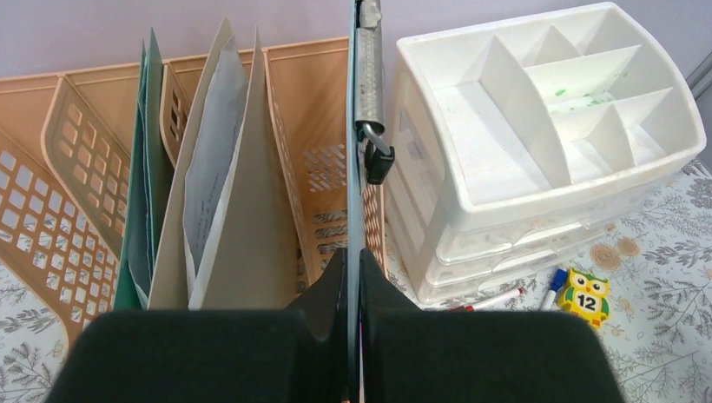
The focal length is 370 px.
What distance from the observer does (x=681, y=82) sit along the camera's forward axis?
1.039ft

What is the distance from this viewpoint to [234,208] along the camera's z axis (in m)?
0.201

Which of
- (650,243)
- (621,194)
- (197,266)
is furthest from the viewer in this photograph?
(650,243)

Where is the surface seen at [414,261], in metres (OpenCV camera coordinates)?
(0.069, 0.071, 0.440)

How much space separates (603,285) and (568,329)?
529 mm

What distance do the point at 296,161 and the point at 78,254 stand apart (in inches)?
9.93

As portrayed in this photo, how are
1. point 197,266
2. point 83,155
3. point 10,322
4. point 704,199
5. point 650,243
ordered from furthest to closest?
point 704,199
point 650,243
point 10,322
point 83,155
point 197,266

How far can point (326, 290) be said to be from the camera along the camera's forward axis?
0.096 metres

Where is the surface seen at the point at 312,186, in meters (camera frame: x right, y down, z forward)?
(-0.057, -0.020, 0.487)

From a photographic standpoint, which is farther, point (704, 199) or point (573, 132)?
point (704, 199)

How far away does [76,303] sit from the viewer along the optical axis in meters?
0.382

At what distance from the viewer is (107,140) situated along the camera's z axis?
34.4 cm

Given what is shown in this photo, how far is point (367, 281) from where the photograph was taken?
10.3cm

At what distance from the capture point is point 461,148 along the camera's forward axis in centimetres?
34.2

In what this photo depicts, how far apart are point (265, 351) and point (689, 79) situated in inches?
33.41

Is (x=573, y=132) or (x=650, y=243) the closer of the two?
(x=573, y=132)

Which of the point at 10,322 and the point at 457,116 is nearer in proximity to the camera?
the point at 457,116

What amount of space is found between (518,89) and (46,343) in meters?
0.597

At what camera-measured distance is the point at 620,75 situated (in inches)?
14.30

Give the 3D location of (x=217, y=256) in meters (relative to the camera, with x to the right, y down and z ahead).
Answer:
(-0.066, 0.026, 0.179)

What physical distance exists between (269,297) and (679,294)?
1.717 feet

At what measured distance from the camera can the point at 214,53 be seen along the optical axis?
25.6cm

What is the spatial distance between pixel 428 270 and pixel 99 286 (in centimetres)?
37.0
